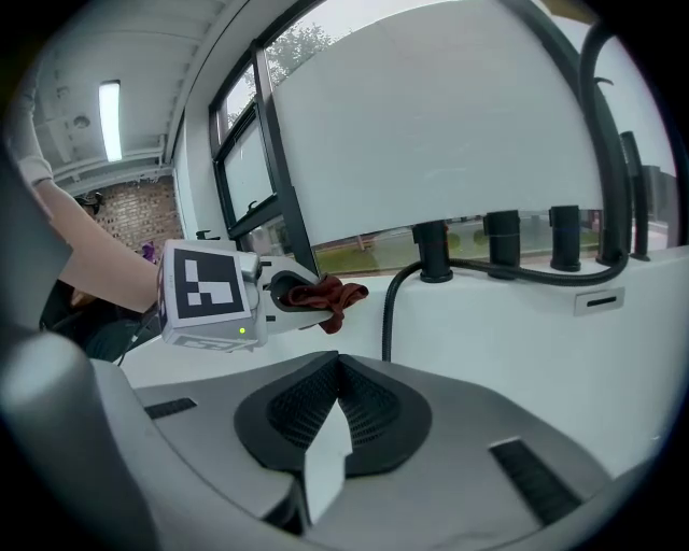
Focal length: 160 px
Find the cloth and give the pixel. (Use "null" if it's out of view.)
(328, 293)
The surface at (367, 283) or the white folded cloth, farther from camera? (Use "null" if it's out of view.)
null
